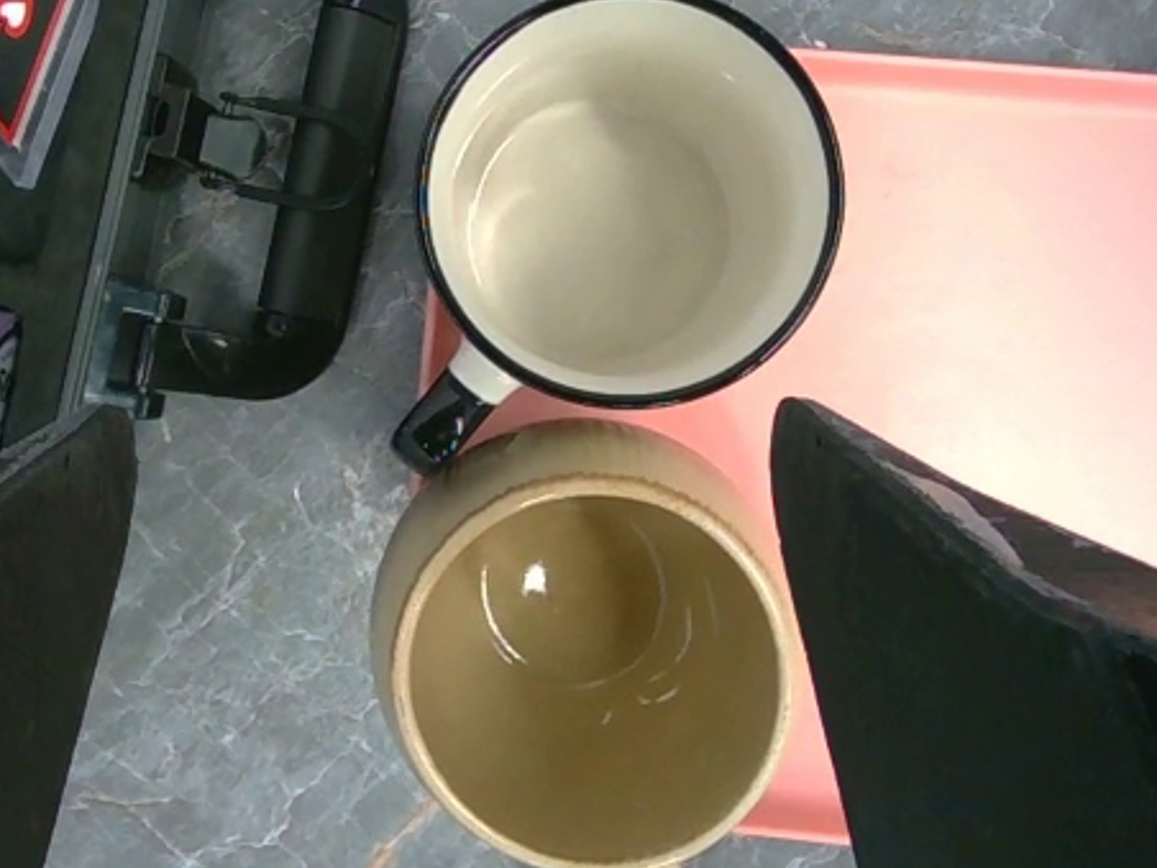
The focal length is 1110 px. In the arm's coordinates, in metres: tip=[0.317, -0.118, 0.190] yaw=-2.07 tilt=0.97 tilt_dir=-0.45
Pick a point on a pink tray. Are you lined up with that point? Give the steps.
Pink tray: at (1150, 313)
Spot straight below the gripper: (482, 411)
Error right in the image ≈ 0.188 m
Error up in the image ≈ 0.024 m
Image right, in the arm's axes = (cos(yaw), sin(yaw)) = (cos(-2.07), sin(-2.07)) = (-0.479, -0.878)
Image up, in the arm's axes = (-sin(yaw), cos(yaw)) = (0.878, -0.479)
Move = error right × image right + error up × image up = 0.188 × (-0.479, -0.878) + 0.024 × (0.878, -0.479) = (-0.069, -0.177) m
New position = tip + move = (0.317, -0.118) + (-0.069, -0.177) = (0.248, -0.295) m
Distance to move = √((-0.069)² + (-0.177)²) = 0.190 m
Lined up (within 0.02 m)? 0.190 ≥ 0.02, so no
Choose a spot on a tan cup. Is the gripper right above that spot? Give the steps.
Tan cup: at (587, 677)
Spot straight below the gripper: (482, 411)
Error right in the image ≈ 0.025 m
Error up in the image ≈ -0.075 m
Image right, in the arm's axes = (cos(yaw), sin(yaw)) = (cos(-2.07), sin(-2.07)) = (-0.479, -0.878)
Image up, in the arm's axes = (-sin(yaw), cos(yaw)) = (0.878, -0.479)
Move = error right × image right + error up × image up = 0.025 × (-0.479, -0.878) + (-0.075) × (0.878, -0.479) = (-0.078, 0.014) m
New position = tip + move = (0.317, -0.118) + (-0.078, 0.014) = (0.239, -0.104) m
Distance to move = √((-0.078)² + 0.014²) = 0.079 m
Lined up (within 0.02 m)? 0.079 ≥ 0.02, so no
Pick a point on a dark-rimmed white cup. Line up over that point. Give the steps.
Dark-rimmed white cup: at (630, 198)
Spot straight below the gripper: (482, 411)
Error right in the image ≈ 0.039 m
Error up in the image ≈ 0.058 m
Image right, in the arm's axes = (cos(yaw), sin(yaw)) = (cos(-2.07), sin(-2.07)) = (-0.479, -0.878)
Image up, in the arm's axes = (-sin(yaw), cos(yaw)) = (0.878, -0.479)
Move = error right × image right + error up × image up = 0.039 × (-0.479, -0.878) + 0.058 × (0.878, -0.479) = (0.032, -0.062) m
New position = tip + move = (0.317, -0.118) + (0.032, -0.062) = (0.349, -0.180) m
Distance to move = √(0.032² + (-0.062)²) = 0.070 m
Lined up already (within 0.02 m)? 0.070 ≥ 0.02, so no
